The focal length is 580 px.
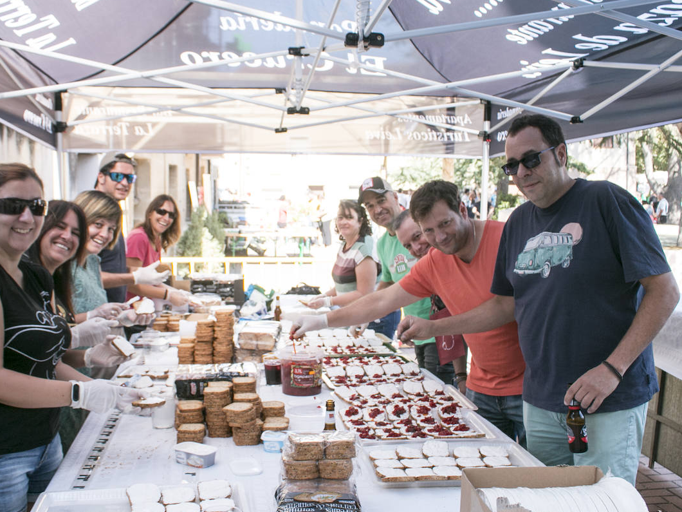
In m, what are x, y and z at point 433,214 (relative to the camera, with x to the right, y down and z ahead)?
(0.46, -0.20, 2.91)

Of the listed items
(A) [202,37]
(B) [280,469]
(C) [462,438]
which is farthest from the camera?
(A) [202,37]

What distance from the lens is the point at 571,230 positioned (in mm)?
2344

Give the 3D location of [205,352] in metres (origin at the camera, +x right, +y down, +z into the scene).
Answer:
(-0.88, 0.63, 3.73)

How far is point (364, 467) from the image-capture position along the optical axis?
220 centimetres

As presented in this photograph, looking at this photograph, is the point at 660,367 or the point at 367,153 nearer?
the point at 660,367

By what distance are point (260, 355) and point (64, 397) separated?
1.86 meters

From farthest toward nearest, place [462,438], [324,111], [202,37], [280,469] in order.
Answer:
1. [324,111]
2. [202,37]
3. [462,438]
4. [280,469]

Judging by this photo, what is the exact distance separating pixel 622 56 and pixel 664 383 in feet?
9.60

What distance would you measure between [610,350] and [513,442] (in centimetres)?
54

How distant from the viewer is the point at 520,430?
2.90 meters

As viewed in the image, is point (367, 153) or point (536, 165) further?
point (367, 153)

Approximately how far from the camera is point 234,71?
19.4 ft

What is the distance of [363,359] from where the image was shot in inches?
152

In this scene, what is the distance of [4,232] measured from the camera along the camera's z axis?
212 centimetres

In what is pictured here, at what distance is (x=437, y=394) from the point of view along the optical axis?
307 centimetres

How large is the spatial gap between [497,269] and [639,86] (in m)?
2.56

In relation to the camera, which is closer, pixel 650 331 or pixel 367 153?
pixel 650 331

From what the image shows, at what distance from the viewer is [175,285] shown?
6.71 m

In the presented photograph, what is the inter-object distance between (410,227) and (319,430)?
6.02 feet

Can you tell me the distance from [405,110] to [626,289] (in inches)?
169

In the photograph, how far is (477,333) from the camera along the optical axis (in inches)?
115

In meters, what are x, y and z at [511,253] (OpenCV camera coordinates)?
(0.77, -0.01, 2.65)
